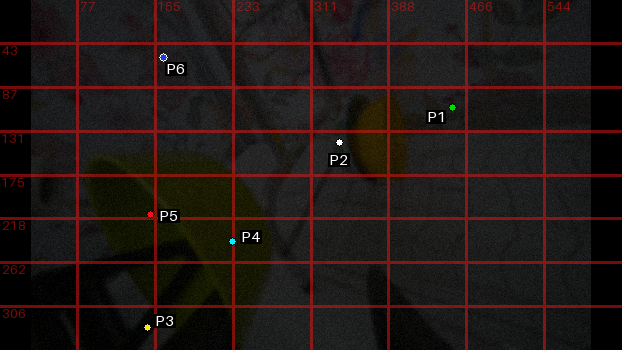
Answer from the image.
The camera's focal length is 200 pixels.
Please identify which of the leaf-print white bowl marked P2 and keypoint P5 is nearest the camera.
Keypoint P5.
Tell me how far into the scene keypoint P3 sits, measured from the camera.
11.4 centimetres.
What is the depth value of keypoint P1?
39.6 centimetres.
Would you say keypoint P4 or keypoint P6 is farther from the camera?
Keypoint P6.
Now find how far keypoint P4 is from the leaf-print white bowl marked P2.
20.0 centimetres.
